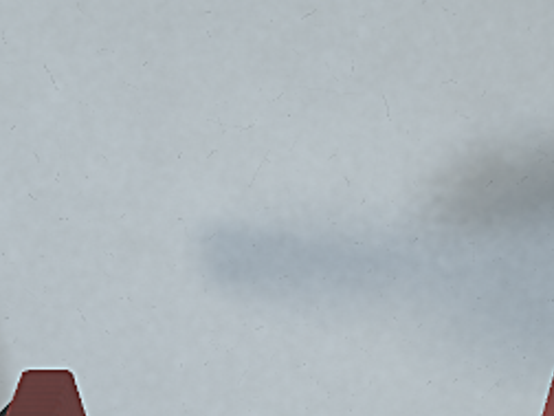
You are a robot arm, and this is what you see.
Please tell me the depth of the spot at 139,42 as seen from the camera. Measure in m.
approximately 0.123 meters

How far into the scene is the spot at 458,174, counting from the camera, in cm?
approximately 13.6 centimeters

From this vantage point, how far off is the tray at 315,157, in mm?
approximately 135 millimeters

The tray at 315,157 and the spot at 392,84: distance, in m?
approximately 0.020 meters

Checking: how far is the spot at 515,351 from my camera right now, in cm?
approximately 16.5 centimeters

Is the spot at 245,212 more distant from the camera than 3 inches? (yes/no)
yes

